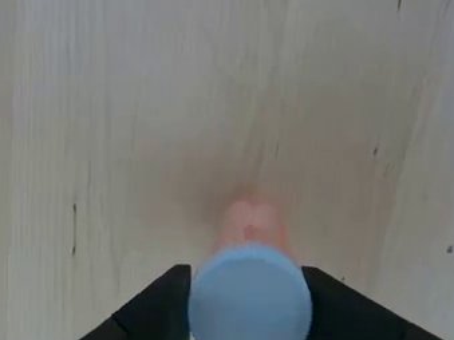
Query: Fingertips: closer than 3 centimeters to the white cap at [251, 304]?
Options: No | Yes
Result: Yes
